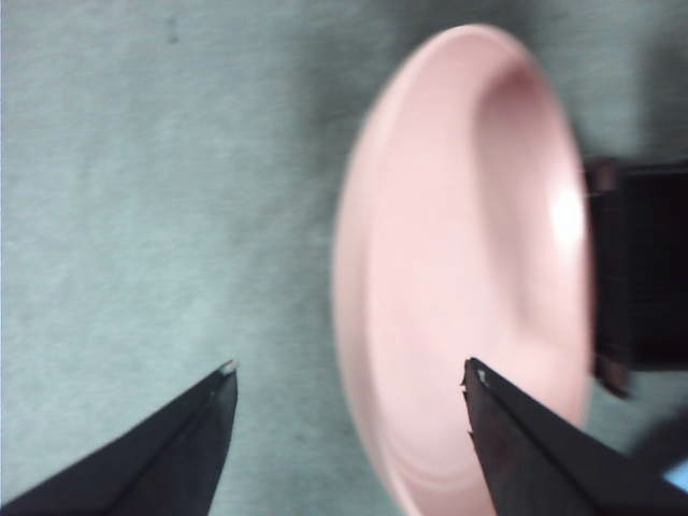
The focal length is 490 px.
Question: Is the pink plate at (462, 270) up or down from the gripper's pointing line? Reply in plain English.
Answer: Go down.

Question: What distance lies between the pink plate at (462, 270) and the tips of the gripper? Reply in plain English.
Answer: I estimate 13.5 cm.

